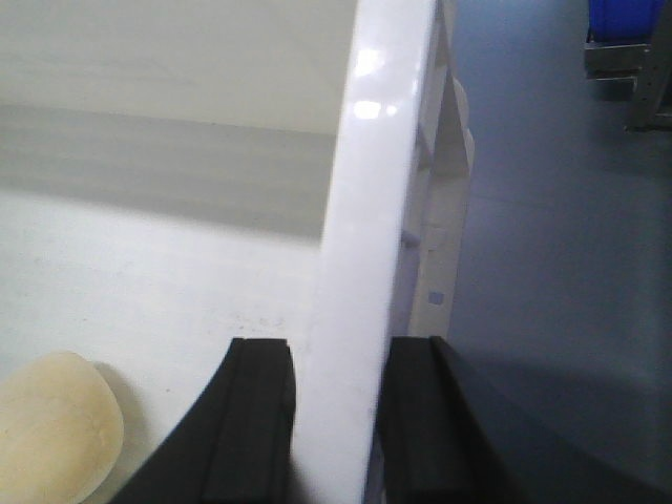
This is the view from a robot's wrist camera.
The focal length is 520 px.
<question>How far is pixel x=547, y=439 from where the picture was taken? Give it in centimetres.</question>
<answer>Roughly 7.3 cm from the viewpoint.</answer>
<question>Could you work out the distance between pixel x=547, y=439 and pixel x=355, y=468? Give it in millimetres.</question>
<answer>33 mm or so.</answer>
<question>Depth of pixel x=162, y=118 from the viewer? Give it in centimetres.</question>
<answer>38.5 cm from the camera.</answer>
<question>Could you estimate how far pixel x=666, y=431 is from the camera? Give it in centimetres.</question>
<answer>Depth: 106.4 cm.</answer>
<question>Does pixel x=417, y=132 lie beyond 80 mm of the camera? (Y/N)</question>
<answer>Y</answer>
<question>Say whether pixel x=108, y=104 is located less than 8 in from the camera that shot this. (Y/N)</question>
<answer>N</answer>
